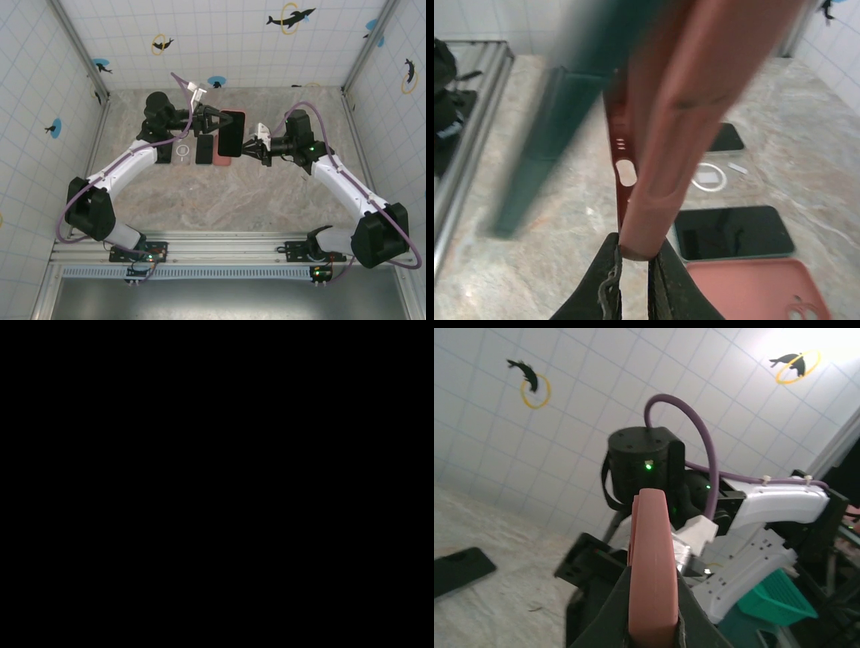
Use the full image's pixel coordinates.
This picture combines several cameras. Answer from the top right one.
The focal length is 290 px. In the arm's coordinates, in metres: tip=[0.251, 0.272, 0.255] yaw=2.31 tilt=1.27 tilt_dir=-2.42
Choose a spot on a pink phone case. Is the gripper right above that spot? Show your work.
Pink phone case: at (701, 88)
Spot straight below the gripper: (636, 247)
Error right in the picture ≈ 0.006 m
Error up in the picture ≈ -0.004 m
Picture right, in the arm's axes = (cos(yaw), sin(yaw)) = (cos(2.31), sin(2.31)) = (-0.674, 0.739)
Picture up, in the arm's axes = (-sin(yaw), cos(yaw)) = (-0.739, -0.674)
Move = error right * picture right + error up * picture up = 0.006 * (-0.674, 0.739) + (-0.004) * (-0.739, -0.674) = (-0.001, 0.007) m
Goal = tip + move = (0.251, 0.272) + (-0.001, 0.007) = (0.250, 0.279) m
Length of the move = sqrt((-0.001)^2 + 0.007^2) = 0.007 m
Lined up (within 0.02 m)? 0.007 < 0.02, so yes
